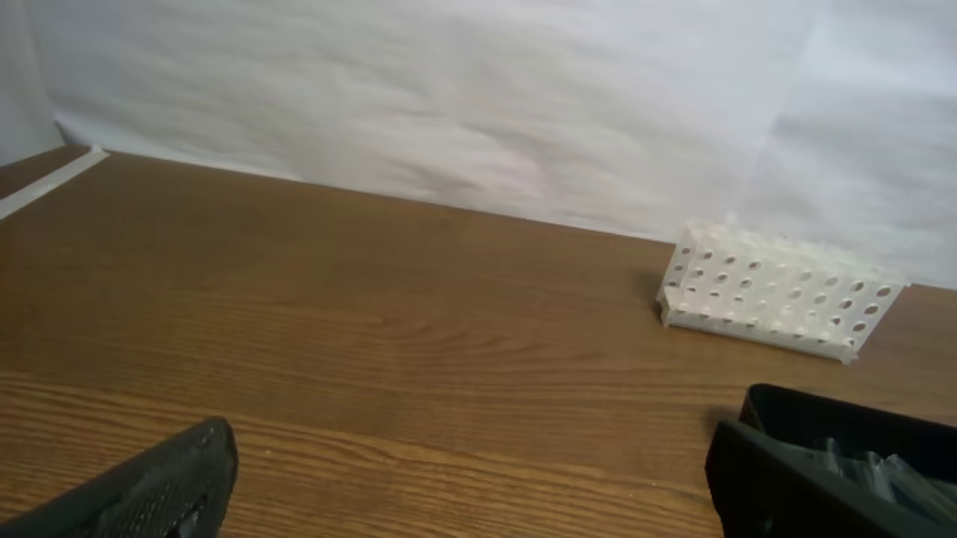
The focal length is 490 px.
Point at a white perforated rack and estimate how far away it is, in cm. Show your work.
Pixel: (782, 292)
Opposite edges: (669, 268), (882, 314)
Apparent span = √((882 - 669)² + (314 - 268)²) = 218 px
Physical span ≈ 19.7 cm
Distance = focal length × physical span / apparent span = 490 × 19.7 / 218 = 44.3 cm
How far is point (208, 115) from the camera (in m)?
0.58
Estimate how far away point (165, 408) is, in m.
0.30
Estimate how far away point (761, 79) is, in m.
0.53
